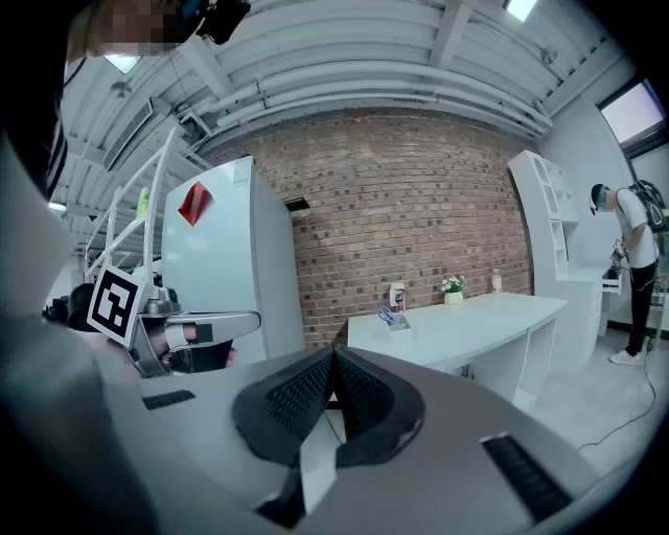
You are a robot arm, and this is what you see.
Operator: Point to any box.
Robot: (394, 320)
